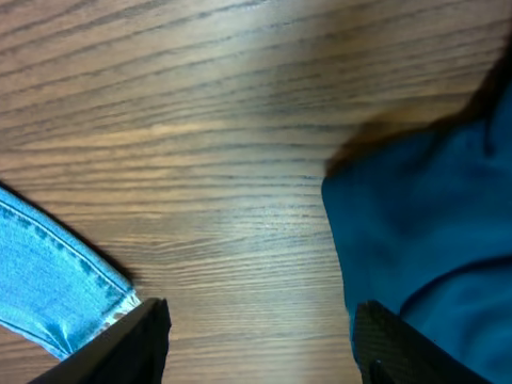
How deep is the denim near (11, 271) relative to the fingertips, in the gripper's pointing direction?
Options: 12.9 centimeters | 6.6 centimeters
12.9 centimeters
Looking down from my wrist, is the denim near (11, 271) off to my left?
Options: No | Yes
Yes
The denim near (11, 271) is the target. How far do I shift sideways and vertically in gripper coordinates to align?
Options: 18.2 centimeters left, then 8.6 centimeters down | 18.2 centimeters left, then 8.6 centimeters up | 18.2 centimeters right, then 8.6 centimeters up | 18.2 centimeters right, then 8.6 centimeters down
18.2 centimeters left, then 8.6 centimeters down
